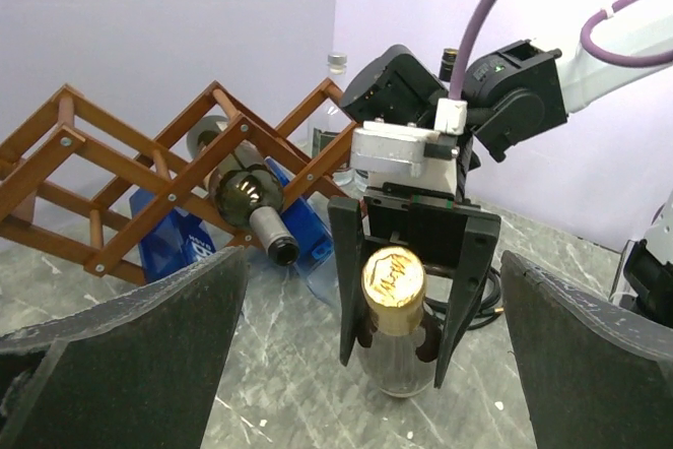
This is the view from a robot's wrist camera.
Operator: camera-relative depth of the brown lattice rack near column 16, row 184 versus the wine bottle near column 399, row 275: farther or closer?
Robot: Farther
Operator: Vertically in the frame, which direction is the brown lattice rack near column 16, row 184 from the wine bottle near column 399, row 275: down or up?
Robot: Up
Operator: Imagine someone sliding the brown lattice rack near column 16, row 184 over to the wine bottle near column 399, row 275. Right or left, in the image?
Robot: Right
